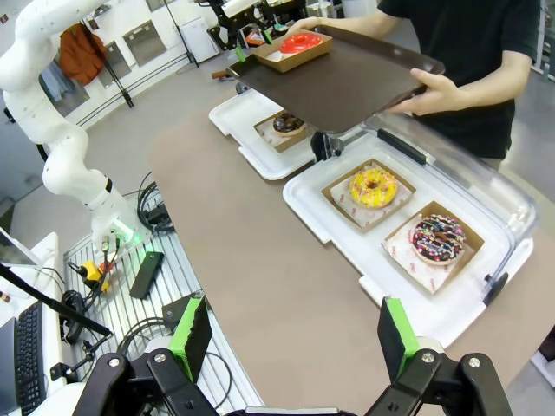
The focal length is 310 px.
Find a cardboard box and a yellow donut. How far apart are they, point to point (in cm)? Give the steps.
Cardboard box: at (326, 191), depth ≈ 63.7 cm
Yellow donut: at (373, 188), depth ≈ 60.5 cm
Offset in the image plane ≈ 9.0 cm
Depth offset = 63.7 − 60.5 = 3.2 cm
Straight-line distance = √(offset in the image plane² + depth offset²) = √(9.0² + 3.2²) = 9.6 cm
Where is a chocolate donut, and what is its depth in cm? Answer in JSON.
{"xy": [438, 237], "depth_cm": 48.3}
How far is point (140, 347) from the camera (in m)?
0.695
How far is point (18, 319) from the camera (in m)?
0.768
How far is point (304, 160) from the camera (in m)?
0.710
